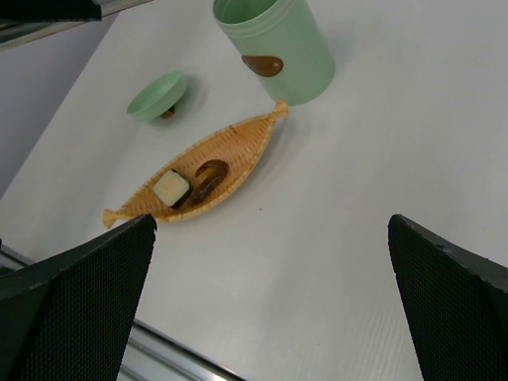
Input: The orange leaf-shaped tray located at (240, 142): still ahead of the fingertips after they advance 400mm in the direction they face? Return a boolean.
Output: false
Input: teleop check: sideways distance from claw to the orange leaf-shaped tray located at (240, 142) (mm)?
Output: left by 47mm
